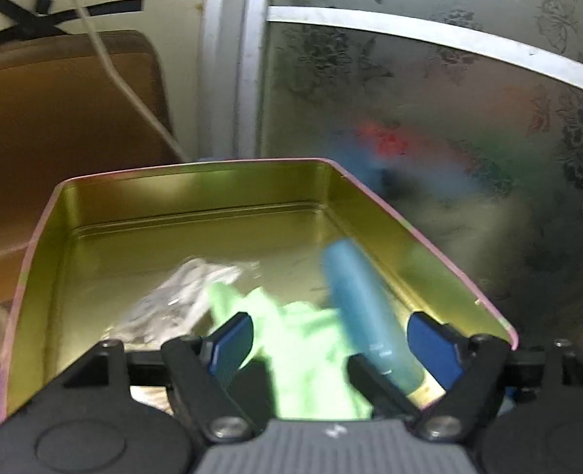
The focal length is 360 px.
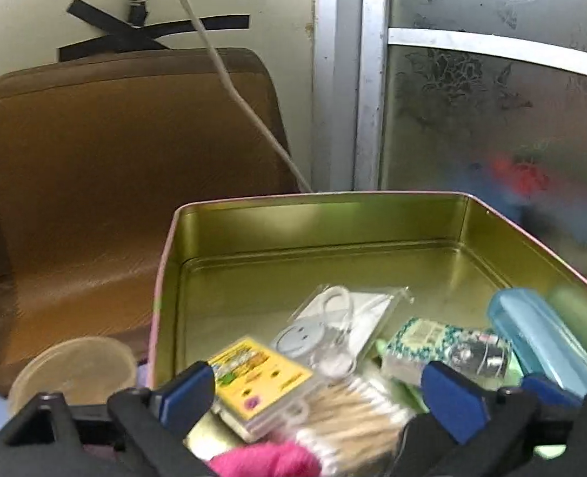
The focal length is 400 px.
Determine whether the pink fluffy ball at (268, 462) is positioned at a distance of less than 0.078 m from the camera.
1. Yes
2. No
2.
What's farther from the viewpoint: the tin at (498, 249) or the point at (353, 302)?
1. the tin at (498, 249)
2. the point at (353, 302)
1.
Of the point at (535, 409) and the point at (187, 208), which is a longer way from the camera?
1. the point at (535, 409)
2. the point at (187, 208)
2.
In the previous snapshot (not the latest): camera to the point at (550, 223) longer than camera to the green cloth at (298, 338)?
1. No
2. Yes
2.
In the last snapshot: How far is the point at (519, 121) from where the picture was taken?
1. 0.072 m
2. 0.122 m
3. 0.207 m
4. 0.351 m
4.
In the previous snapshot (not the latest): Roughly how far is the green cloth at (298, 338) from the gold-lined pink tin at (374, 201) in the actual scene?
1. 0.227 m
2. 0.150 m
2.
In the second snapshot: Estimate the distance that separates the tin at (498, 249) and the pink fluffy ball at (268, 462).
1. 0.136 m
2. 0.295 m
2.
